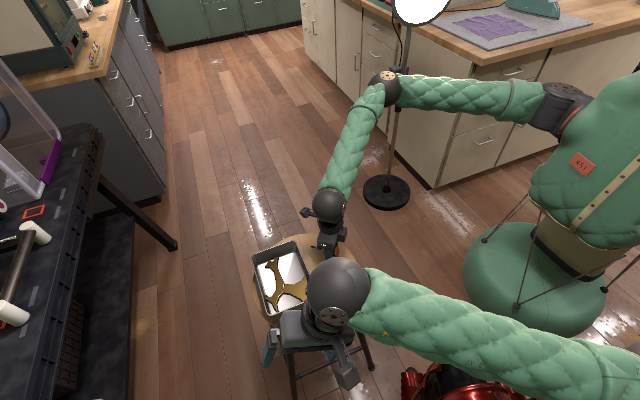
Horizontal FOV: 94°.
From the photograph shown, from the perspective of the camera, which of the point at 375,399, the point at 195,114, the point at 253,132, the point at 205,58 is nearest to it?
the point at 375,399

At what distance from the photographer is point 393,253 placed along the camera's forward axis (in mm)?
1633

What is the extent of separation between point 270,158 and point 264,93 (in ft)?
3.41

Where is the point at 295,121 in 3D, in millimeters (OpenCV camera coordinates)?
(-212, -680, 2587)

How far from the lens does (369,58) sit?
81.96 inches

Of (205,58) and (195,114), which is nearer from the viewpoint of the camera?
(195,114)

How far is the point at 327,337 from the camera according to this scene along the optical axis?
41.5 cm

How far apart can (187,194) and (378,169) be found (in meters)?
1.33

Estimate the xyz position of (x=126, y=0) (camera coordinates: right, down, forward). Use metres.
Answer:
(-1.780, -1.835, 2.746)

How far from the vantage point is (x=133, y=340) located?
140.2 cm

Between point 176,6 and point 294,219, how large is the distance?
3.35 meters

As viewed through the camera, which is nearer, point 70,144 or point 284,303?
point 284,303

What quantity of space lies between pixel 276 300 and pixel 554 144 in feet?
7.05

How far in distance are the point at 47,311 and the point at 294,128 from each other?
208.6 cm

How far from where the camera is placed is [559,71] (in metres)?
1.50

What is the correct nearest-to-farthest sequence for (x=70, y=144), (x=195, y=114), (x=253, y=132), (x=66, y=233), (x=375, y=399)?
(x=66, y=233)
(x=70, y=144)
(x=375, y=399)
(x=253, y=132)
(x=195, y=114)

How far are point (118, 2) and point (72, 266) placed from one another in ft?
7.74

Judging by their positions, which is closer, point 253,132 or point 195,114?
point 253,132

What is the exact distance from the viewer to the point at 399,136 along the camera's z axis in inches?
78.84

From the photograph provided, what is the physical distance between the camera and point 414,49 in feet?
5.20

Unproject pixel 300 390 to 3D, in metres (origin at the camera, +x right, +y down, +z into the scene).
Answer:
(-0.080, 0.780, 1.222)

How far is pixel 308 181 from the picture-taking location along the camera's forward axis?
2.06 m

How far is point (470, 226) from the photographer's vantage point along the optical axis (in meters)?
1.72
